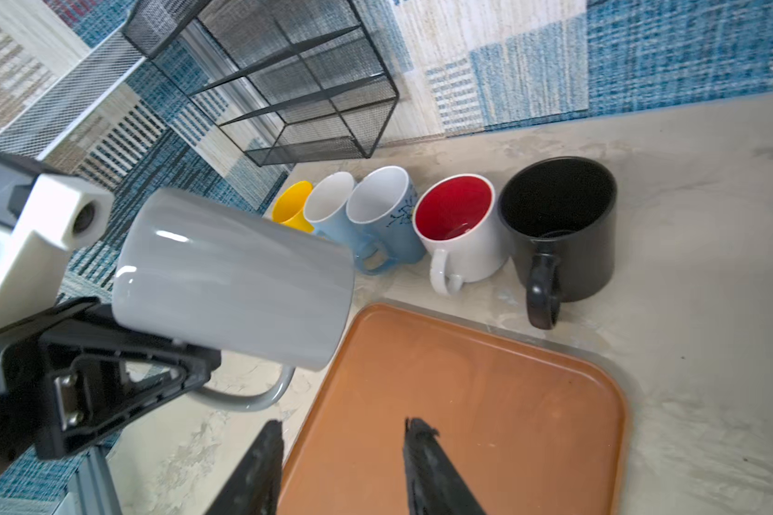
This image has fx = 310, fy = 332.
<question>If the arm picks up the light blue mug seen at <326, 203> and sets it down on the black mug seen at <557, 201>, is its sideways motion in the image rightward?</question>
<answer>yes</answer>
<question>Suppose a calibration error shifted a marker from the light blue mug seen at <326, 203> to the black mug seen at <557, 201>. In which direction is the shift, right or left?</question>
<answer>right</answer>
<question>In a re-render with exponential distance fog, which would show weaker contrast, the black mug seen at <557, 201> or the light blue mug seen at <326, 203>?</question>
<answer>the light blue mug</answer>
